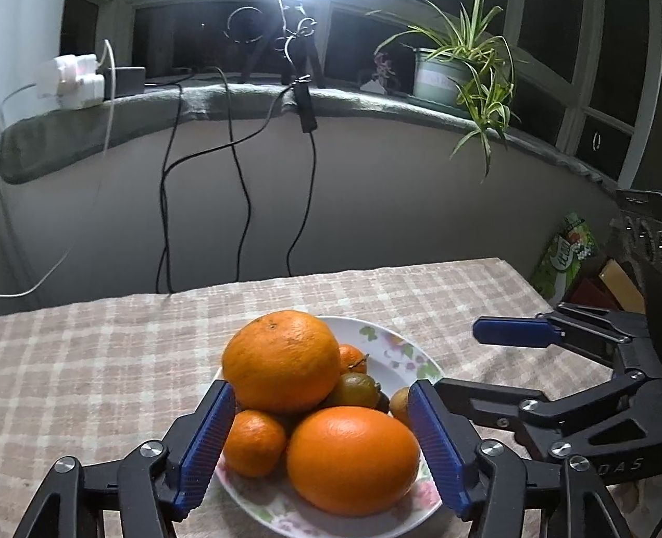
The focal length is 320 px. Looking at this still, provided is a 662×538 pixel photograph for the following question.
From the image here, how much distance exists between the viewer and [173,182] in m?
0.374

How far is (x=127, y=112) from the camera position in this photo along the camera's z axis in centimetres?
30.1

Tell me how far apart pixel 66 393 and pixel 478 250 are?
72.1 cm

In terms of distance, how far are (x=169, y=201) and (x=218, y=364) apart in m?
0.252

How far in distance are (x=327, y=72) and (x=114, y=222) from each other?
94.4 cm

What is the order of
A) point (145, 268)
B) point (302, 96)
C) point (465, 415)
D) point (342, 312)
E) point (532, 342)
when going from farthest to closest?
point (145, 268)
point (302, 96)
point (342, 312)
point (532, 342)
point (465, 415)

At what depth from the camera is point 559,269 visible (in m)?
0.694

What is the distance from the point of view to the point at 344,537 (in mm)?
126

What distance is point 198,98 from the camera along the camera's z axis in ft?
1.069

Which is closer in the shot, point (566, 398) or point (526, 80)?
point (566, 398)

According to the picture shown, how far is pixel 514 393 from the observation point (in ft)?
0.365

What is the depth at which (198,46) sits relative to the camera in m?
0.851

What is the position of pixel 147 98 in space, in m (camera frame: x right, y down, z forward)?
(-0.220, -0.216, 0.306)

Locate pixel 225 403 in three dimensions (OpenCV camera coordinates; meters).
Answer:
(-0.038, 0.048, 0.105)

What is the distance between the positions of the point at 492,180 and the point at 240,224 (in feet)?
1.509

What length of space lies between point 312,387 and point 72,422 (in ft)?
0.649

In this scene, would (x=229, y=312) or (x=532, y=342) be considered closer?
(x=532, y=342)

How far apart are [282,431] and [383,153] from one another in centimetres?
40.7

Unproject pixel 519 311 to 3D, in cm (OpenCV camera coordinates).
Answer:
(25.1, 5.1, 37.2)

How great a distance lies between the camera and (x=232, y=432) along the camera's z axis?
5.81 inches

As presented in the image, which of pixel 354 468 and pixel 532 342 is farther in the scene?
pixel 532 342

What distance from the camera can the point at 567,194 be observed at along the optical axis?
0.636 metres

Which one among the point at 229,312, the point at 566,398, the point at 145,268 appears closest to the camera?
the point at 566,398
